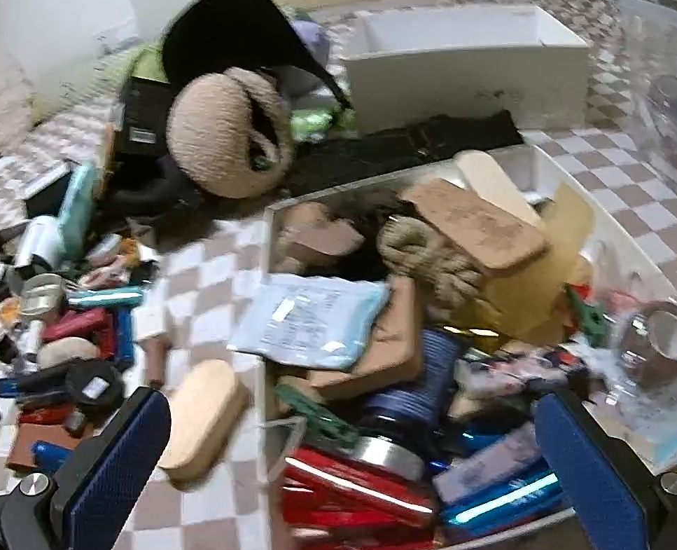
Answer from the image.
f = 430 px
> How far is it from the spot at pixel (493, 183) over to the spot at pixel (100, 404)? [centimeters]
Estimated: 36.5 cm.
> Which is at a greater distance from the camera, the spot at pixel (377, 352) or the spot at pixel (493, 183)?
The spot at pixel (493, 183), it's more distant.
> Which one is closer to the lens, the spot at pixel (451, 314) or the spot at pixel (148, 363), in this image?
Closer: the spot at pixel (451, 314)
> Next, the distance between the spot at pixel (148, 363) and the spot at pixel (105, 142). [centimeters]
That's roughly 29.4 cm.
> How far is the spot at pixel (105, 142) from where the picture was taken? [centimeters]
I'd say 45.5 cm.
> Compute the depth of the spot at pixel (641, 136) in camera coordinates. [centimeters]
Approximately 40.6 cm.
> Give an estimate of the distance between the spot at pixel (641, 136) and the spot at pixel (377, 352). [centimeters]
About 43.7 cm, straight-line.
